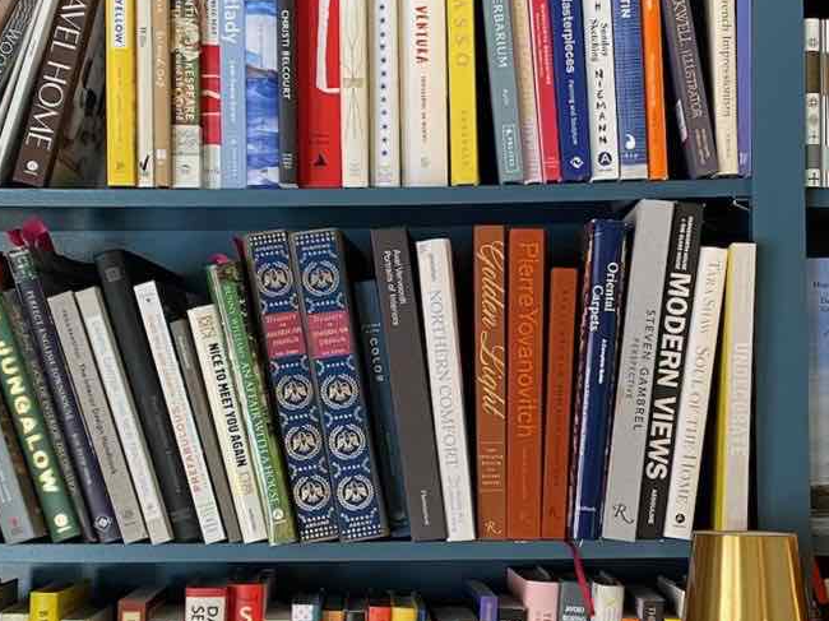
(1) Find out if the yellow book at pixel (458, 13) is farther than 3 m from the camera
Reply YES or NO.
Solution: NO
(2) What is the depth value of the patterned blue and white book spine at pixel (338, 387)? Round it.
Solution: about 1.9 m
(3) Does point (756, 362) sit beyond the 4.1 m mark from the camera? Reply YES or NO.
Solution: NO
